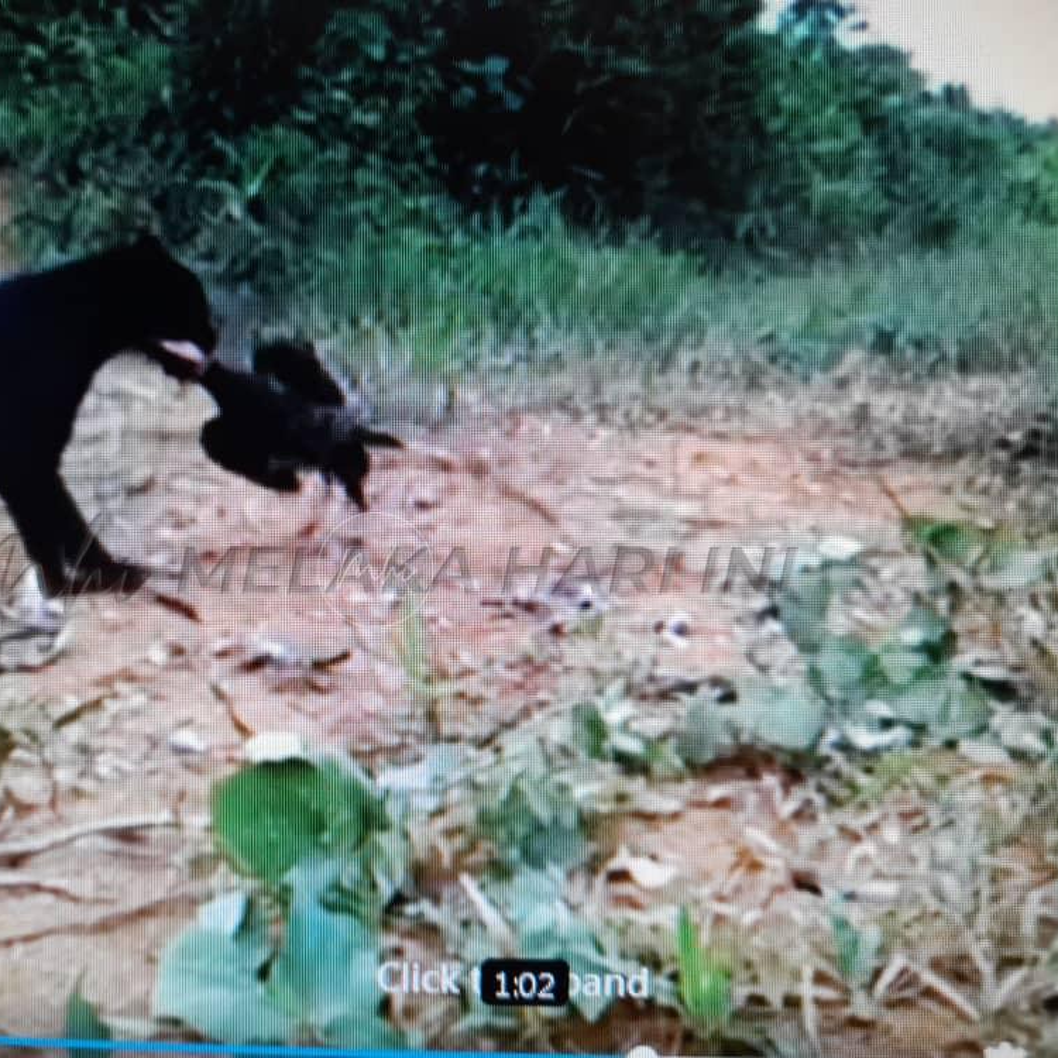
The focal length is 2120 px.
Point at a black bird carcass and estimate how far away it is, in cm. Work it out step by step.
Location: (288, 422)
Endpoints: (198, 378), (370, 464)
Size in the image = √((370 − 198)² + (464 − 378)²) = 192 px
Physical size ≈ 44.4 cm
Distance = focal length × physical size ÷ size in the image = 2120 × 44.4 ÷ 192 = 490.2 cm
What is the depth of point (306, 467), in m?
4.88
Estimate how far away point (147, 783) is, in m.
4.81
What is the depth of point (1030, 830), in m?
4.81
